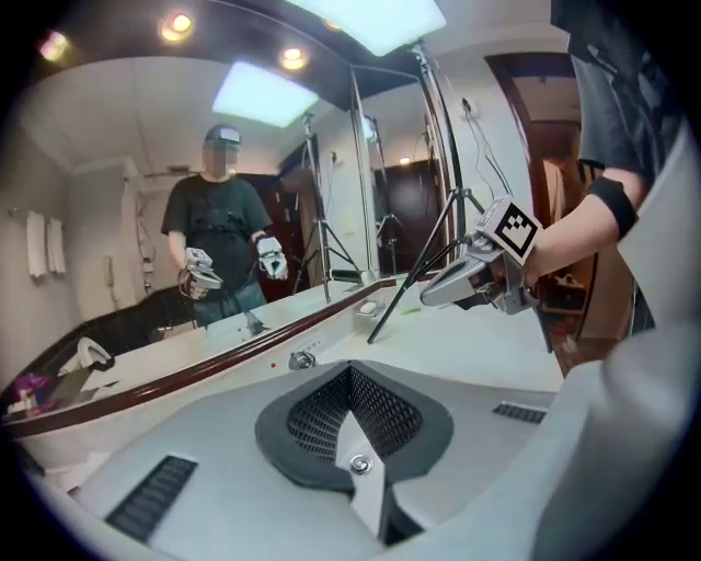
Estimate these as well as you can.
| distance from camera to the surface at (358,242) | 101.7 centimetres |
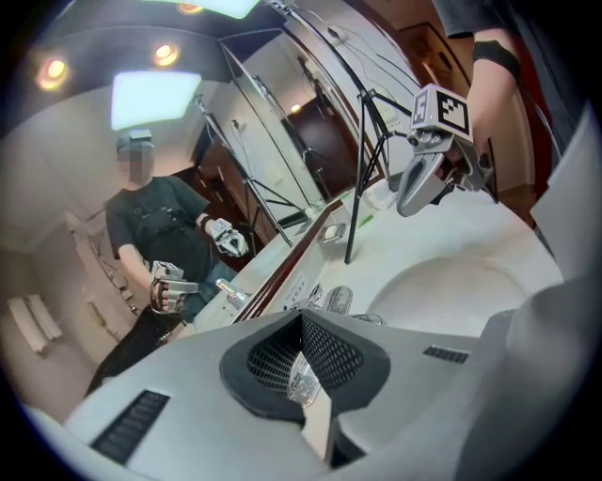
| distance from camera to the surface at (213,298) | 69.2 centimetres |
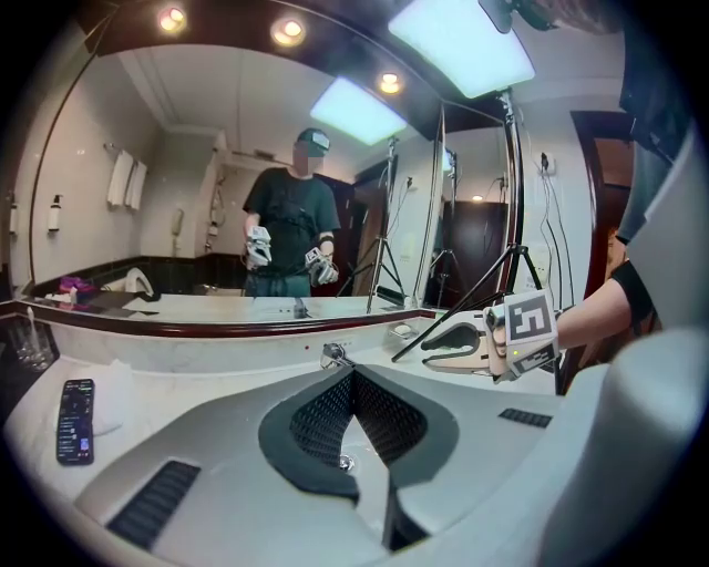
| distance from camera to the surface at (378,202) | 166.4 centimetres |
